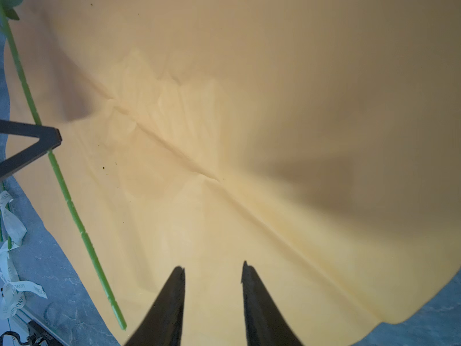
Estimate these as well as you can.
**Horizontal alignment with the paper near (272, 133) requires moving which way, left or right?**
right

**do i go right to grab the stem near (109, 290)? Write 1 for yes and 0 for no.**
0

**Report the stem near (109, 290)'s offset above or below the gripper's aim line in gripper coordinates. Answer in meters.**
0.184 meters down

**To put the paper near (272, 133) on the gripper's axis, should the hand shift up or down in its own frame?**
up

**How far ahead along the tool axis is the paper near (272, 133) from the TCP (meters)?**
0.071 meters

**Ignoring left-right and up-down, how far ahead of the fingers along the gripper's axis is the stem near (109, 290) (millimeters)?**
113 millimeters

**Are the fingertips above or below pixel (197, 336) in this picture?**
above

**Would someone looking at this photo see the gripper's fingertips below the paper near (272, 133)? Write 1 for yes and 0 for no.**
1

